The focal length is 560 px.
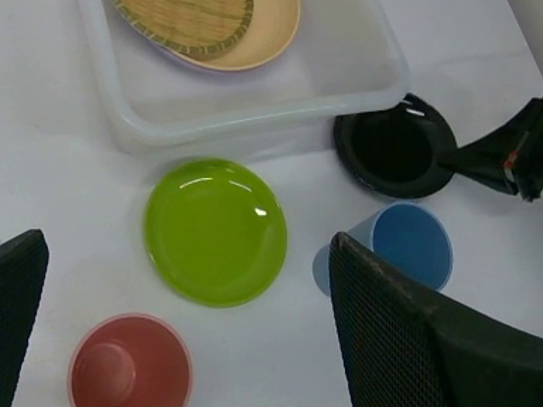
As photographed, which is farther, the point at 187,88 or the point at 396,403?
the point at 187,88

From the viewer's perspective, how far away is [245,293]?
0.551 metres

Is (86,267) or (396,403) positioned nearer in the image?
(396,403)

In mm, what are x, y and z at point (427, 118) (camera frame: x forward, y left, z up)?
(692, -187, 104)

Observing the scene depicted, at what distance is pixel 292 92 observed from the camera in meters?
0.657

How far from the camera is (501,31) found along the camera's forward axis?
0.851 metres

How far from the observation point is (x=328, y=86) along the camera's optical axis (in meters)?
0.647

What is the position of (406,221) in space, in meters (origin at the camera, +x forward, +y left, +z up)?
(0.538, -0.125, -0.016)

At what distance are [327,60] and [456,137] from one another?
220 millimetres

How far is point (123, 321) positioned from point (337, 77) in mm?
374

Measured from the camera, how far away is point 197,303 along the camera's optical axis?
1.731ft

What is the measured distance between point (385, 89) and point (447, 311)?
48.0 centimetres

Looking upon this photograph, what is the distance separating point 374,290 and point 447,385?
0.107 ft

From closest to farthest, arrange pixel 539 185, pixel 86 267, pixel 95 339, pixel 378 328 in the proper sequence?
pixel 378 328, pixel 95 339, pixel 86 267, pixel 539 185

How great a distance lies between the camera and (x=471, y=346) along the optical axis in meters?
0.079

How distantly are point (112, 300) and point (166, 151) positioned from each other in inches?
6.31

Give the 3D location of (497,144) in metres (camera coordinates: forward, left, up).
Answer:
(0.634, -0.244, 0.065)

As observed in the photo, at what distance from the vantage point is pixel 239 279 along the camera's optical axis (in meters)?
0.556

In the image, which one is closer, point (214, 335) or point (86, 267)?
point (86, 267)

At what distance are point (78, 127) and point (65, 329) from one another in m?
0.195

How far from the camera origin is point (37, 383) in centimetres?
45.8

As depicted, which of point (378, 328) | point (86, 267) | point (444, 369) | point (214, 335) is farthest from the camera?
point (214, 335)

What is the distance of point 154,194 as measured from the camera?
534mm
